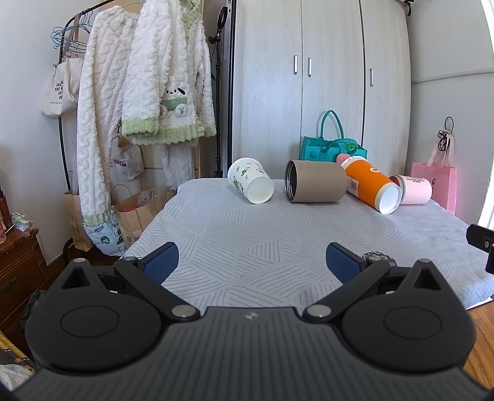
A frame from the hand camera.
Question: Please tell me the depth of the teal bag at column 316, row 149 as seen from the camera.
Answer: 91.1 cm

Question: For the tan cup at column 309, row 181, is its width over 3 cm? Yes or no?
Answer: yes

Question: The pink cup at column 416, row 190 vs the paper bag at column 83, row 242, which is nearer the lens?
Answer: the pink cup

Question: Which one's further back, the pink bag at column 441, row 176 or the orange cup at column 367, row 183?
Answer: the pink bag

